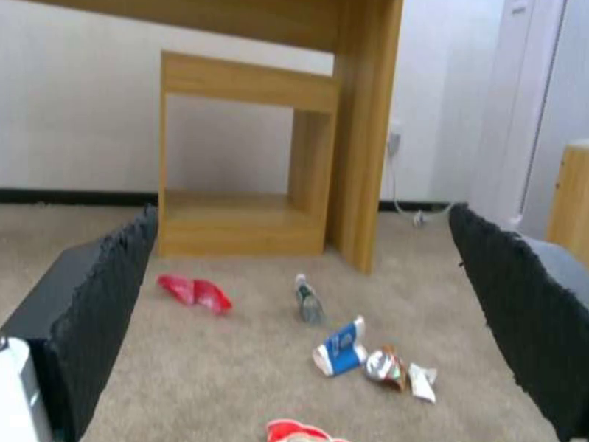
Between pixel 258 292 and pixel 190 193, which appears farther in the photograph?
pixel 190 193

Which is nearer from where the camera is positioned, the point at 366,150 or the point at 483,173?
the point at 366,150

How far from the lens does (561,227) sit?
3.994 ft

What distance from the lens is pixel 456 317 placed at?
107.2 centimetres

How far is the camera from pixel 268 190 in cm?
171.7

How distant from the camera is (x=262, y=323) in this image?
90.2 centimetres

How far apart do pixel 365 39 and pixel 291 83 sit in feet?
0.933

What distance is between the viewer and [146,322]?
0.838m

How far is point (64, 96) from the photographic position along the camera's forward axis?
135.7 cm

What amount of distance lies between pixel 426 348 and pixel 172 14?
1116mm

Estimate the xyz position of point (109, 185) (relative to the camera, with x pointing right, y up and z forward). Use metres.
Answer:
(-0.788, 0.113, 1.475)

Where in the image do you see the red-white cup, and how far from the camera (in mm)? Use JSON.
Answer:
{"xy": [305, 438], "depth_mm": 540}

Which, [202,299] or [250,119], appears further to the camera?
[250,119]

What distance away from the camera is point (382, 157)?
1172 mm

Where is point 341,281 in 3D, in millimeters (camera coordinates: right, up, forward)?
(152, -148, 1172)

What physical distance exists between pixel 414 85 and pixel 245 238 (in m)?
1.222

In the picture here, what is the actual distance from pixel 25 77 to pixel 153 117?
47.4cm

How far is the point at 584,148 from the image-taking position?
115.9 centimetres
